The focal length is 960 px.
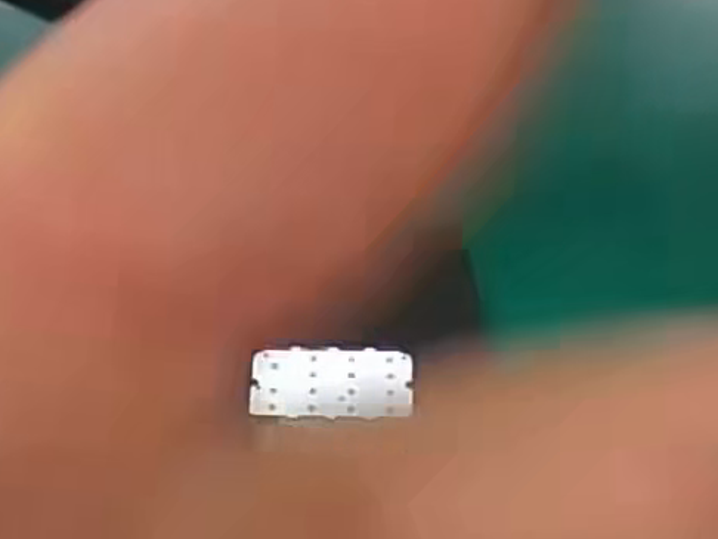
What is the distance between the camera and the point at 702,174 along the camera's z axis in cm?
46.5

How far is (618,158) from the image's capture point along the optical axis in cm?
46.8

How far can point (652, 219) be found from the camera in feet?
1.480

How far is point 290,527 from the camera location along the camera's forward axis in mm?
209

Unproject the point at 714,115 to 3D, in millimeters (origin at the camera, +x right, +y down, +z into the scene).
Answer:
(171, -72, 483)

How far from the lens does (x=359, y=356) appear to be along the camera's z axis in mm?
403

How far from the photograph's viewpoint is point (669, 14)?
51.1 centimetres

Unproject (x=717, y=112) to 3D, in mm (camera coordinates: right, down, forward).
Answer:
(173, -74, 484)

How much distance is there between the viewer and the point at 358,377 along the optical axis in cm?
39.6

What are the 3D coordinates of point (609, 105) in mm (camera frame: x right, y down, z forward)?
(120, -77, 480)

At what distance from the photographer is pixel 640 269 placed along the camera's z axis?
43.6 centimetres

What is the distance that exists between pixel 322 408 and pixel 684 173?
0.211 meters

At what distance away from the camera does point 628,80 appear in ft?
1.606

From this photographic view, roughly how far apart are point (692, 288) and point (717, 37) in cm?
14.8
